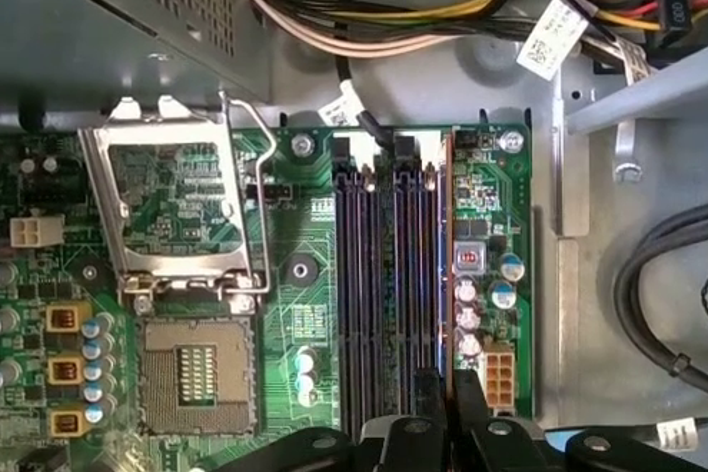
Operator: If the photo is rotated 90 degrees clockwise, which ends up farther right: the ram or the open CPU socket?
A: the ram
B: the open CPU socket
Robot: A
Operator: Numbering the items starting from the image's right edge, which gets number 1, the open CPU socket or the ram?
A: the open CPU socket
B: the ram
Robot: B
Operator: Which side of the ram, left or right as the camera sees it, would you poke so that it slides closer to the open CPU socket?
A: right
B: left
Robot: A
